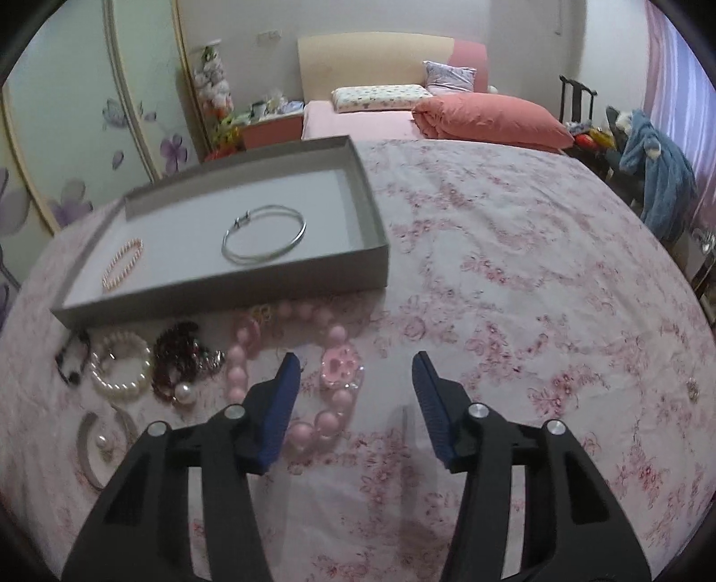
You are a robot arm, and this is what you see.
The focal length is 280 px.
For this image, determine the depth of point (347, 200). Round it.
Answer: about 0.24 meters
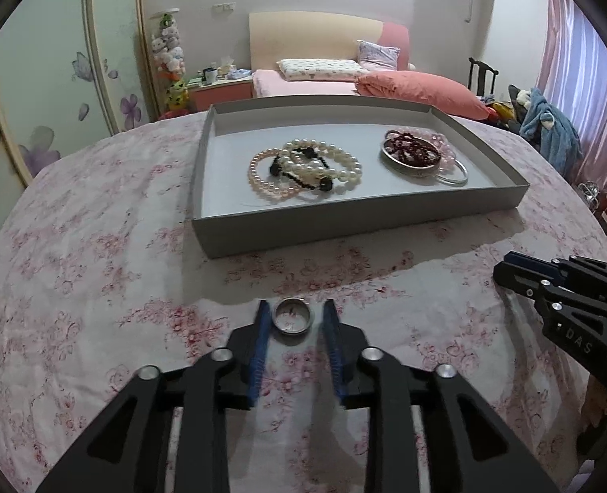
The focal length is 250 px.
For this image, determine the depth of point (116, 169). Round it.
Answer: about 0.22 meters
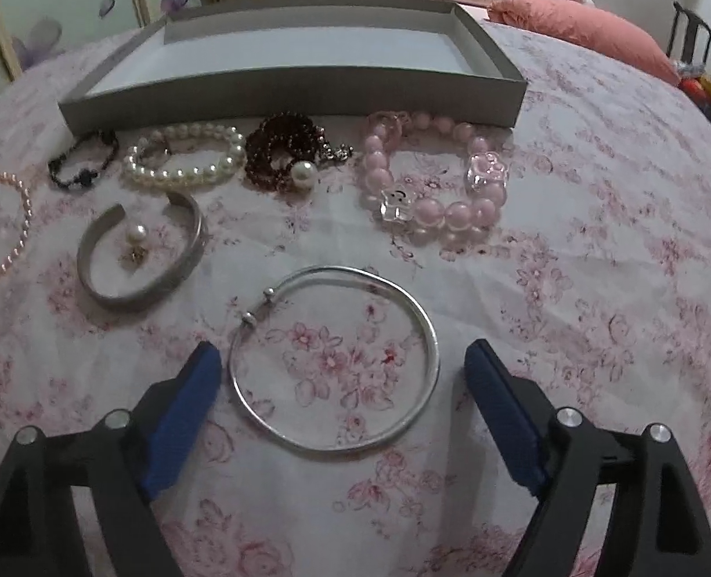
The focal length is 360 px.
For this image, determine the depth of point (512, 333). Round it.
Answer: about 0.13 meters
